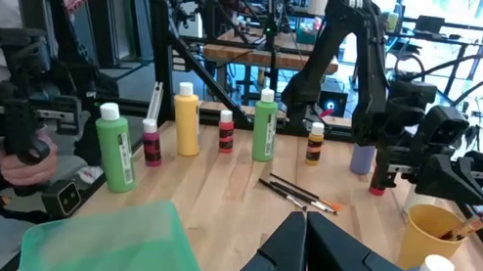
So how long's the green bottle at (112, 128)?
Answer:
6.4 inches
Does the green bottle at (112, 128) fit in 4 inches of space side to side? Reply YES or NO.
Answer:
YES
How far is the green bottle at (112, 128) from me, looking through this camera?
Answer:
21.0 inches
